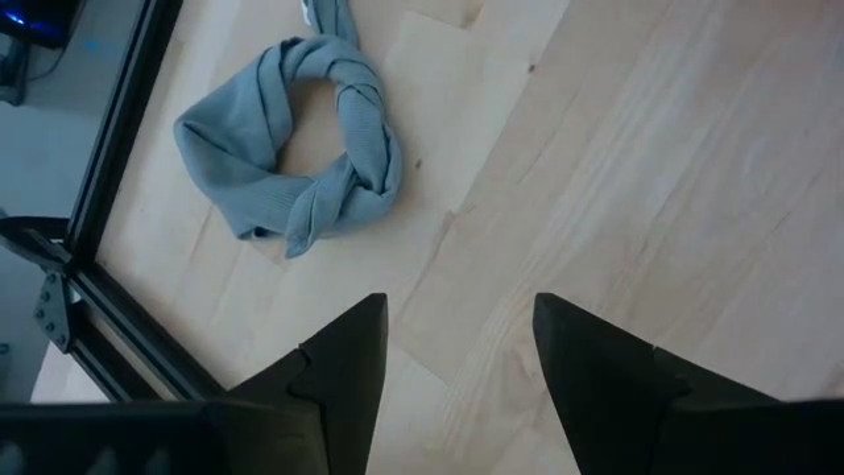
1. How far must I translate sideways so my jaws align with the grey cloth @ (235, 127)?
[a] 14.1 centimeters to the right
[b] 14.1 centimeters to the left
b
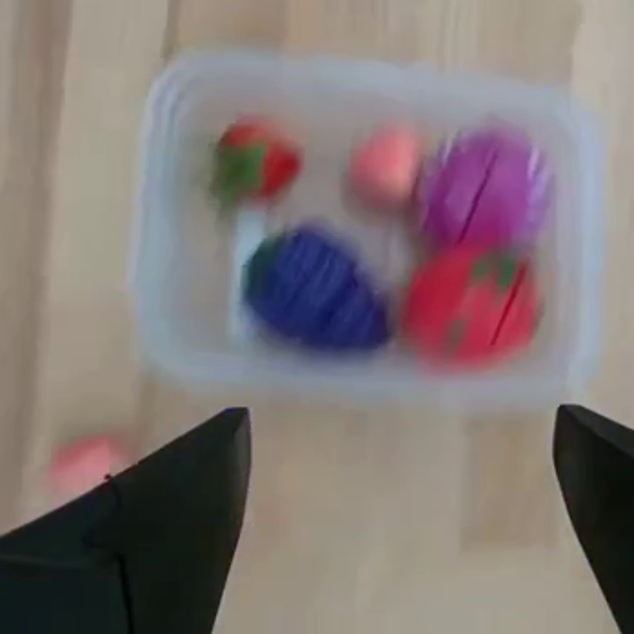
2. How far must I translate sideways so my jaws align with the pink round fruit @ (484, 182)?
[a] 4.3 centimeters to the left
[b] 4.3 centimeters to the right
b
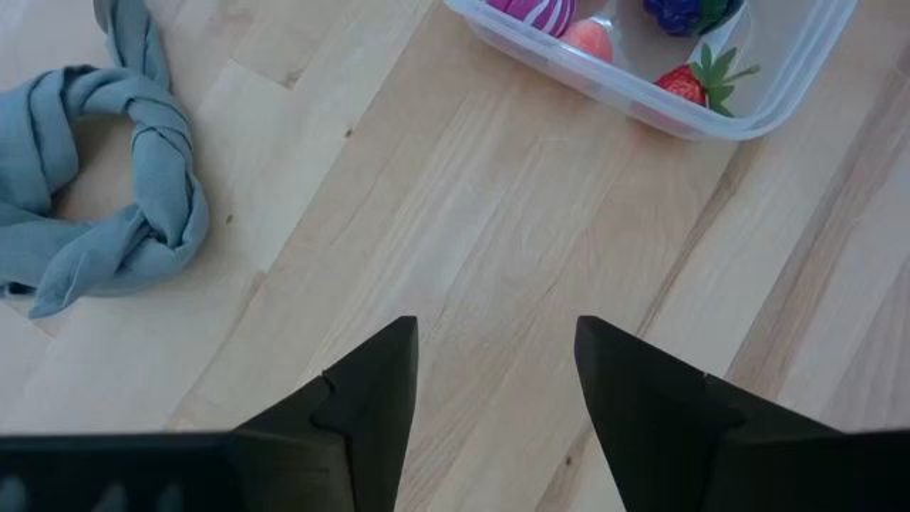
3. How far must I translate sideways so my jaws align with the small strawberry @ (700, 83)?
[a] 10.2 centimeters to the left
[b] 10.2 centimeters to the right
b
